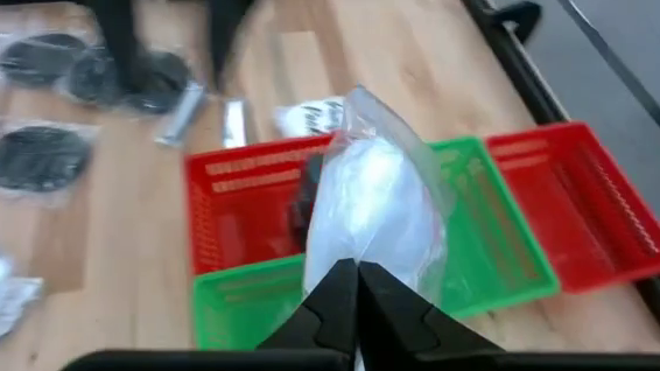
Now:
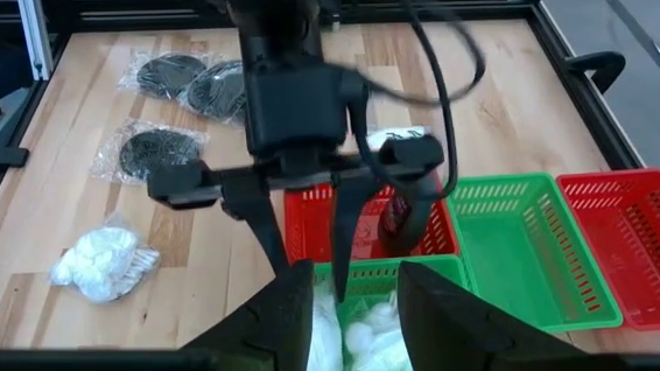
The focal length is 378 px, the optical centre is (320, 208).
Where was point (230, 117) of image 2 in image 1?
[121, 104]
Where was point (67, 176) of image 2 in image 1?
out of view
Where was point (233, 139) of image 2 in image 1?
[129, 130]
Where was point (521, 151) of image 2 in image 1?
[449, 114]
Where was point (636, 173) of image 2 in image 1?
[561, 128]
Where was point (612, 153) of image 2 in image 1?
[538, 109]
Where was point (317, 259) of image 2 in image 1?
[238, 260]
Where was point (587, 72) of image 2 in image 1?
[506, 25]
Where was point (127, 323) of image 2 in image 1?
[11, 369]
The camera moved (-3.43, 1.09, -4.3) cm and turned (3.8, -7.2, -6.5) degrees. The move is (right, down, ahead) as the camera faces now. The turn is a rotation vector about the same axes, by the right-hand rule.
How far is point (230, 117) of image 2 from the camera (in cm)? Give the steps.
In image 1: (121, 104)
Lens distortion: small
Corrected for the turn = (121, 104) rotated by (-3.8, 7.2, 6.5) degrees = (191, 118)
Parallax in x = 191 − 230 = -39 px
Pixels from centre = 191 − 320 = -129 px
Depth = (focal length × move right − pixels from centre × move ahead) ÷ parallax = (378 × (-3.43) − (-129) × (-4.3)) ÷ (-39) = (-1296.54 − 554.7) ÷ (-39) = -1851.24 ÷ (-39) = 47.5 cm
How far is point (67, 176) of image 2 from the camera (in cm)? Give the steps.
In image 1: out of view, so can't triangulate
Depth by eye ≈ 43.9 cm
